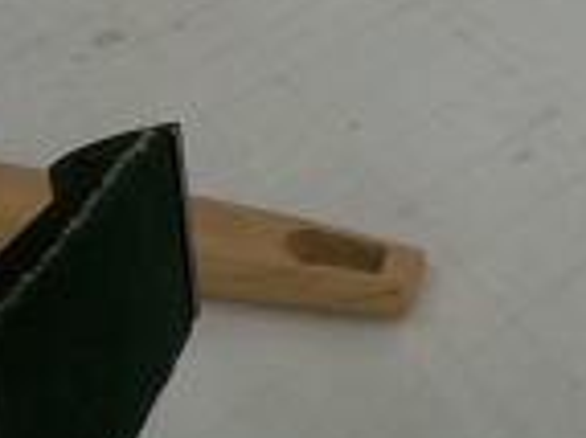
<question>Let me know the depth of point (235,30). Round it. Tell me briefly.</question>
<answer>10 inches or so.</answer>
<question>Would you say point (157,349) is behind point (202,190), depth-wise, from the camera's view?</question>
<answer>no</answer>
<question>What's the as-the-crow-flies distance from point (235,30) to point (202,190)? Round it. Tell me briefly.</question>
<answer>Somewhere around 2 inches.</answer>
<question>Has point (379,10) got more than 20 inches of space between it and the camera?</question>
<answer>no</answer>
<question>Work out how far point (411,362) is from point (379,10). Round it. Answer in a sentence.</question>
<answer>It's about 4 inches.</answer>
<question>camera to point (202,26) distance pls
Round it. Answer in a sentence.</question>
<answer>The depth is 10 inches.</answer>
